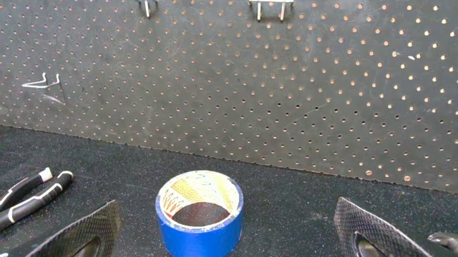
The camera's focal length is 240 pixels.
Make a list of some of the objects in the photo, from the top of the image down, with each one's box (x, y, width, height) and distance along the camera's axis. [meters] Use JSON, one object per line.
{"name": "metal tool", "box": [0, 168, 73, 63], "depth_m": 0.268}
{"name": "blue tape roll", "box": [155, 171, 88, 86], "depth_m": 0.225}

